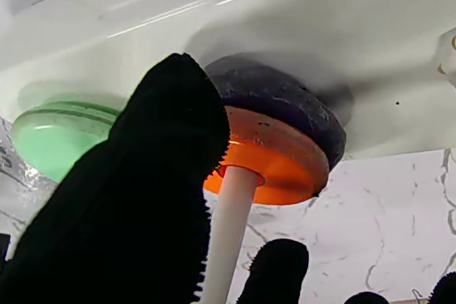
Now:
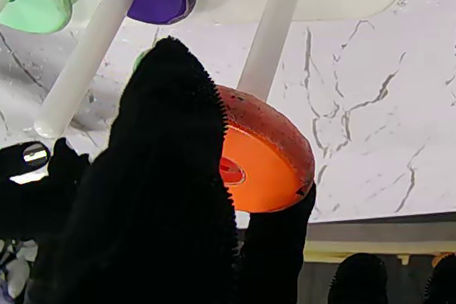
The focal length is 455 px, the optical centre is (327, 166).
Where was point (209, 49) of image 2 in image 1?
hidden
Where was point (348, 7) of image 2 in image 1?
out of view
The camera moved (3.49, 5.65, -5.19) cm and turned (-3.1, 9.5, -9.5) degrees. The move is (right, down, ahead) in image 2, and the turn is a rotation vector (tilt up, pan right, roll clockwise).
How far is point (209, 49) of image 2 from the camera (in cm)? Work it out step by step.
Match in image 1: hidden, so can't triangulate
Depth ≈ 29.6 cm
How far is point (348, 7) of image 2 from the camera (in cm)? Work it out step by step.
Match in image 1: out of view, so can't triangulate
Depth ≈ 19.2 cm
